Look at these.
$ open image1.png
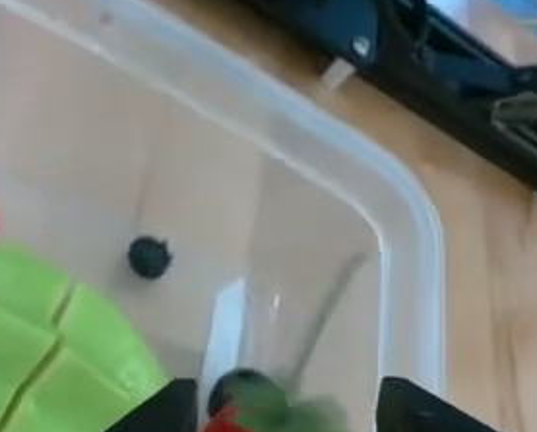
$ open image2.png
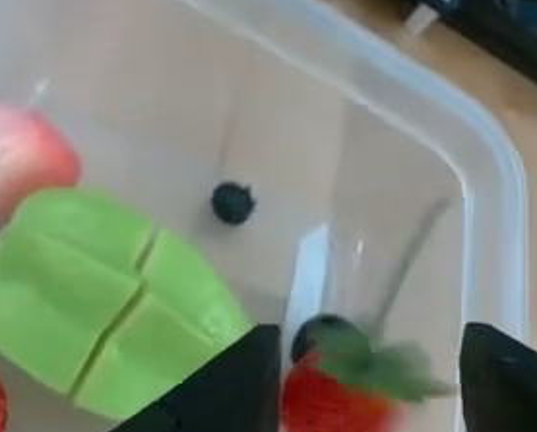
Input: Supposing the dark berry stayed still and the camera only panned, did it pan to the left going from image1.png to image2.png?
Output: yes
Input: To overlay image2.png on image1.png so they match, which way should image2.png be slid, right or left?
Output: left
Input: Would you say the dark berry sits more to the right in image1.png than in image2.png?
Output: no
